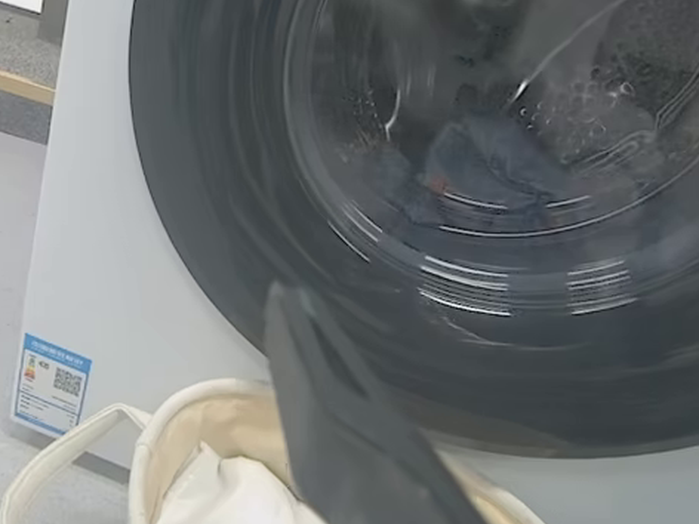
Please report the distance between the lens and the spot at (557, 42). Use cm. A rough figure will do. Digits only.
47
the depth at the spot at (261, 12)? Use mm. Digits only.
422
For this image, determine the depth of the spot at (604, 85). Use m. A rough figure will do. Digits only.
0.48
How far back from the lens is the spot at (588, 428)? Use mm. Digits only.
504
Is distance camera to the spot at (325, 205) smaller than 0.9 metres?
yes
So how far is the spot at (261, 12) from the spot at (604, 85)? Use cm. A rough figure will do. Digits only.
21
